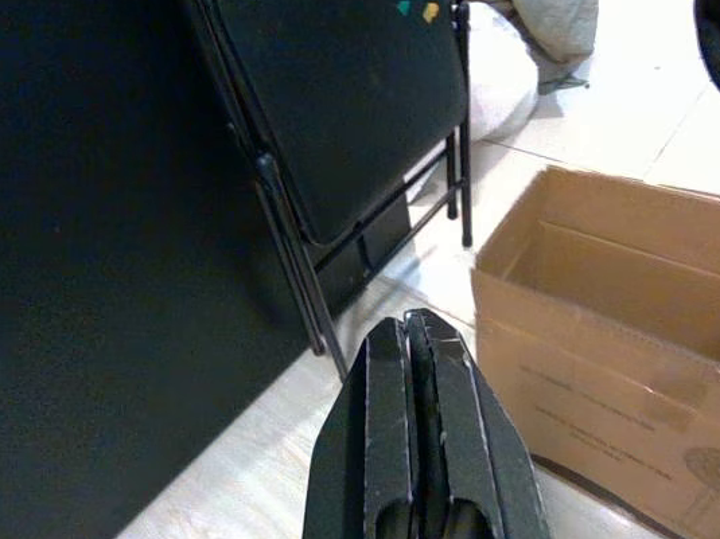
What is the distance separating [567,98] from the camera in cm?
136.5

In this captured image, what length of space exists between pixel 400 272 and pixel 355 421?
3.400 feet

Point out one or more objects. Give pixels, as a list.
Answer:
- chair (338, 74)

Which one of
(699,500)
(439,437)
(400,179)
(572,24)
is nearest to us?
(439,437)

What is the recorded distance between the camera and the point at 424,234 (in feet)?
3.798

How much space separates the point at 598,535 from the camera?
0.740 metres

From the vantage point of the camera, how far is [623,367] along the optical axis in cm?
49.6

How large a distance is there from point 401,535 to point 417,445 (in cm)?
1.2

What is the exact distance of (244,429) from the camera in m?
0.934

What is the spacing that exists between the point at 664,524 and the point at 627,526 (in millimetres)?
55

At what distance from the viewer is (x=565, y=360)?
1.794 ft

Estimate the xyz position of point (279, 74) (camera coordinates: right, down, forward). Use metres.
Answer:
(-0.084, -0.202, 0.574)

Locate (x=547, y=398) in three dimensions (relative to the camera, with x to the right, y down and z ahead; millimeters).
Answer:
(214, 148, 629)

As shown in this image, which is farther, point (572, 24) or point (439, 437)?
point (572, 24)

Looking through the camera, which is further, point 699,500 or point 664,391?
point 699,500

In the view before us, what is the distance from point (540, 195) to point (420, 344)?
23.19 inches

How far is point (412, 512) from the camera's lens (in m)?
0.069

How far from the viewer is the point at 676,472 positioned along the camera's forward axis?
57.7 cm
